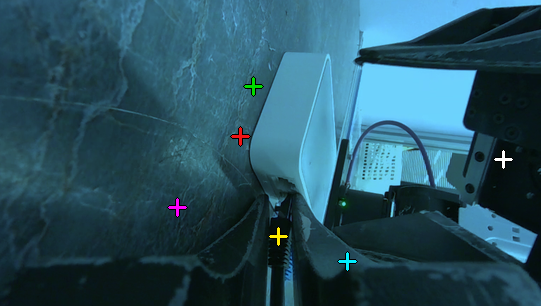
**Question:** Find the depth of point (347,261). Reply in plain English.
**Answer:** Point (347,261) has a depth from the camera of 6.8 centimeters.

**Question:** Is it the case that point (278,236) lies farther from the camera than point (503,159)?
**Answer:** No

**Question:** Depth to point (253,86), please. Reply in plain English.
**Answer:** In this image, the depth of point (253,86) is roughly 12.6 centimeters.

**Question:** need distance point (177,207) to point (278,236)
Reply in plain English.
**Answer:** A straight line from point (177,207) to point (278,236) would be 5.2 centimeters long.

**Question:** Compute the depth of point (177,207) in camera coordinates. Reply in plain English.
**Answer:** Looking through the camera, point (177,207) is about 8.8 centimeters away.

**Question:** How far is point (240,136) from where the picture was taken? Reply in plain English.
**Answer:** Point (240,136) is at a depth of 12.1 centimeters.

